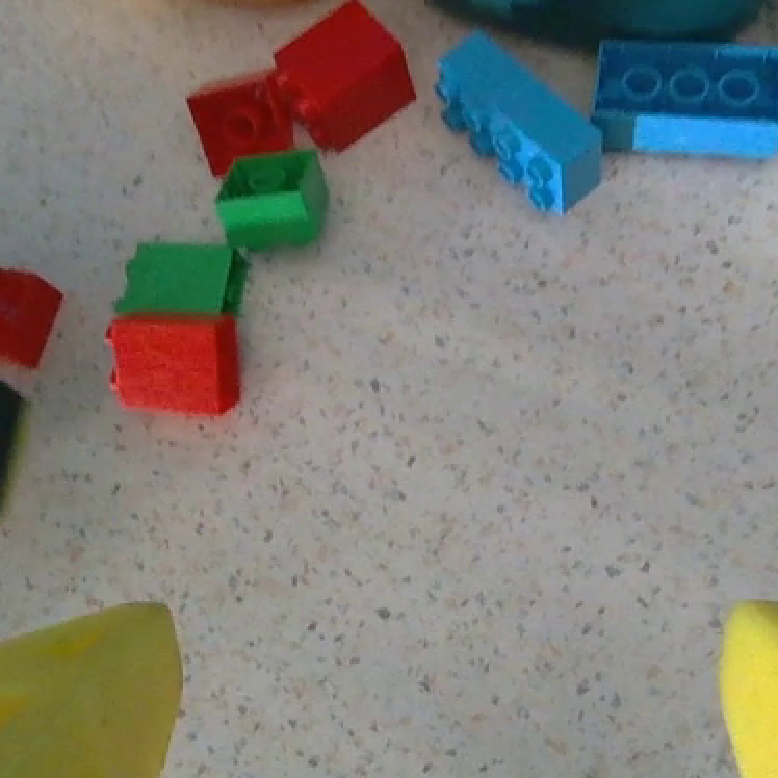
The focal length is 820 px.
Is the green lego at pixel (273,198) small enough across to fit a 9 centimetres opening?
Yes.
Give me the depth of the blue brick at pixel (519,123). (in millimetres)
270 millimetres.
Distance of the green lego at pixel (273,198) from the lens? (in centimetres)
27.4 centimetres.
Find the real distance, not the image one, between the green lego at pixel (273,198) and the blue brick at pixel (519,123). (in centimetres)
8.6 centimetres.
